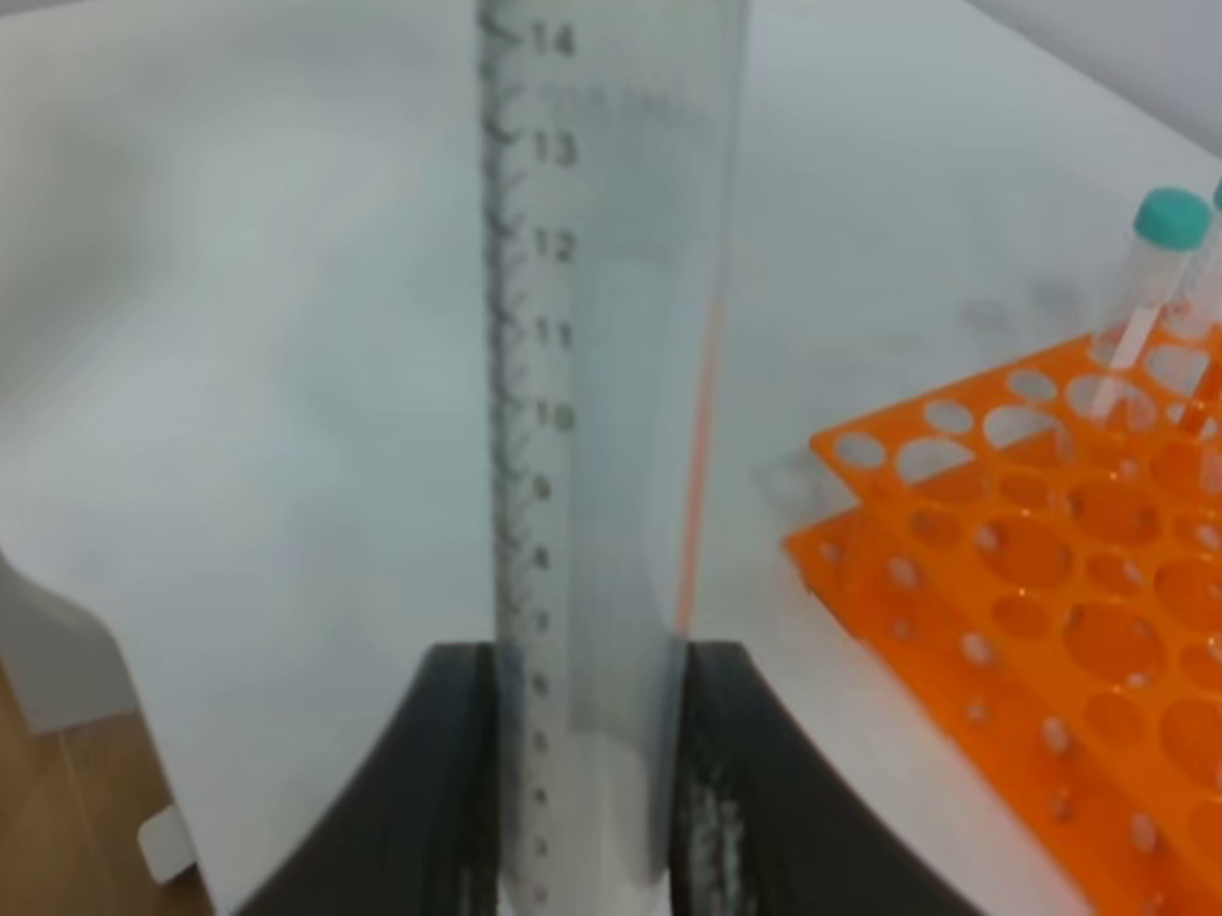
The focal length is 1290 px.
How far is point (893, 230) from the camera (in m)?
0.599
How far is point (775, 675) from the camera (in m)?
0.415
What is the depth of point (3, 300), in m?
0.531
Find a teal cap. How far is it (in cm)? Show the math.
Position in the image: (1171, 219)
Edges: (1164, 246), (1182, 192)
Size in pixels = sqrt((1182 - 1164)^2 + (246 - 192)^2) = 57 px
Real size: about 1.9 cm
Depth = focal length * real size / size in pixels = 1290 * 1.9 / 57 = 43.0 cm
